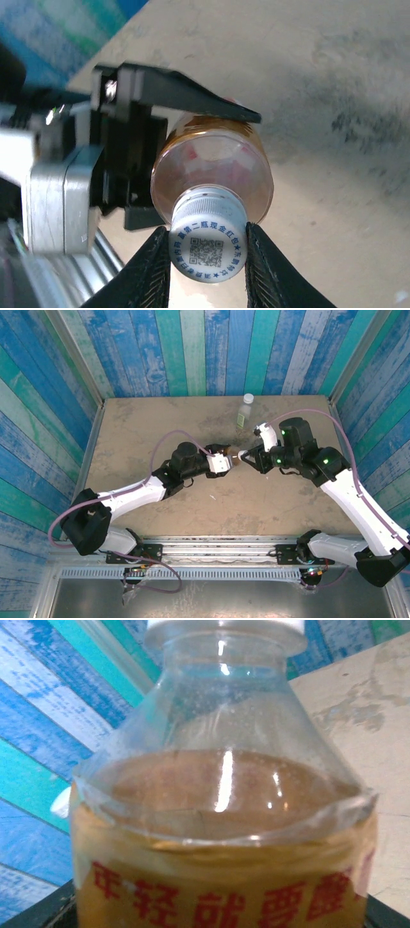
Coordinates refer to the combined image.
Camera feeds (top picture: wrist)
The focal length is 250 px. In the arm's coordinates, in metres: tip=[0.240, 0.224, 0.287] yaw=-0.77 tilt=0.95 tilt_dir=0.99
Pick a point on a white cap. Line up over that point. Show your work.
White cap: pixel (208, 252)
Where the gripper would land: (208, 238)
Offset right in the picture: about 0.001 m
Offset up in the picture: about -0.006 m
Picture right, in the arm's axes = (cos(yaw), sin(yaw)) = (cos(-0.77), sin(-0.77)) = (0.718, -0.696)
Picture up, in the arm's axes = (-sin(yaw), cos(yaw)) = (0.696, 0.718)
Move = offset right * picture right + offset up * picture up = 0.001 * (0.718, -0.696) + (-0.006) * (0.696, 0.718) = (-0.003, -0.005) m
New position = tip + move = (0.240, 0.224) + (-0.003, -0.005) = (0.237, 0.219) m
Length of the move = sqrt((-0.003)^2 + (-0.005)^2) = 0.006 m
Lined up before moving (within 0.02 m)? 0.006 < 0.02, so yes
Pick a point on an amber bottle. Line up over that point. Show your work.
Amber bottle: pixel (214, 164)
Where the gripper would land: (208, 238)
Offset right in the picture: about -0.002 m
Offset up in the picture: about 0.039 m
Picture right, in the arm's axes = (cos(yaw), sin(yaw)) = (cos(-0.77), sin(-0.77)) = (0.718, -0.696)
Picture up, in the arm's axes = (-sin(yaw), cos(yaw)) = (0.696, 0.718)
Move = offset right * picture right + offset up * picture up = -0.002 * (0.718, -0.696) + 0.039 * (0.696, 0.718) = (0.026, 0.029) m
New position = tip + move = (0.240, 0.224) + (0.026, 0.029) = (0.266, 0.253) m
Length of the move = sqrt(0.026^2 + 0.029^2) = 0.039 m
Lined up before moving (within 0.02 m)? 0.039 >= 0.02, so no
